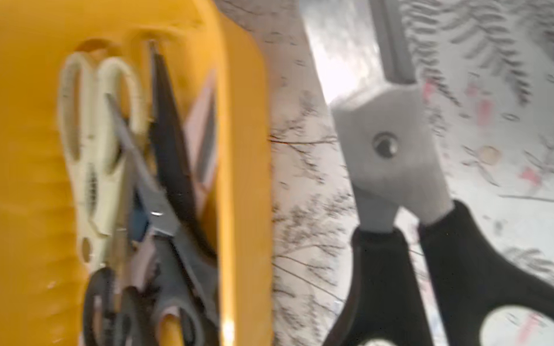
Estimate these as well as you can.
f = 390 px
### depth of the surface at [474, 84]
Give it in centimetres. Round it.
18 cm or so.

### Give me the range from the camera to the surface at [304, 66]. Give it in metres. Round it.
Roughly 0.21 m from the viewpoint.

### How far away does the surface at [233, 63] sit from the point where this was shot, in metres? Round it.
Roughly 0.16 m.

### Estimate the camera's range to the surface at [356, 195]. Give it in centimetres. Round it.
8 cm or so.

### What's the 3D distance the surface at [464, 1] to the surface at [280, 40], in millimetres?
They're about 96 mm apart.

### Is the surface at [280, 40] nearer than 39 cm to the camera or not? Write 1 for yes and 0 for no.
1

